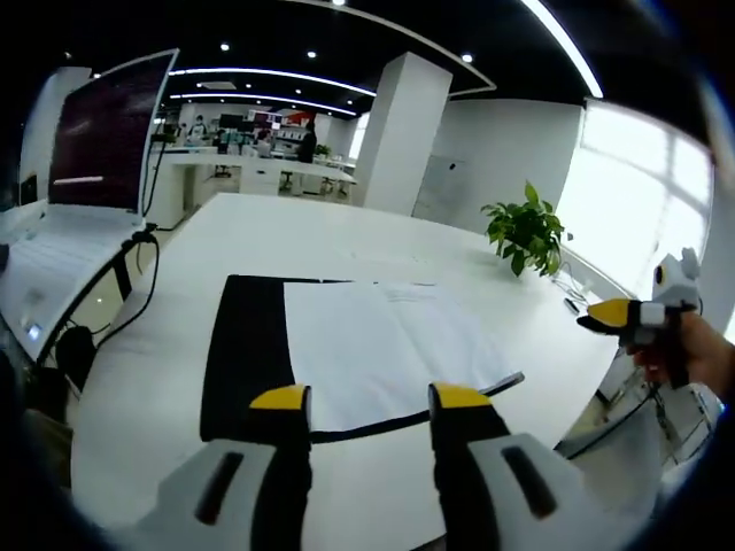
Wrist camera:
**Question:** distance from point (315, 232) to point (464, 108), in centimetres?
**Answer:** Roughly 388.4 centimetres.

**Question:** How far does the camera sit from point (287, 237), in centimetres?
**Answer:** I'd say 63.1 centimetres.

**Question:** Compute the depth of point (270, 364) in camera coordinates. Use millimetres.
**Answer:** About 271 millimetres from the camera.

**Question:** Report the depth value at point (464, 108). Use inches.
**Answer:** Point (464, 108) sits about 119.7 inches away.

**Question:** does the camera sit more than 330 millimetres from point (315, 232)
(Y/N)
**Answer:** Y

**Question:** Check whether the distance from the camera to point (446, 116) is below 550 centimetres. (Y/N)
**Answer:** Y

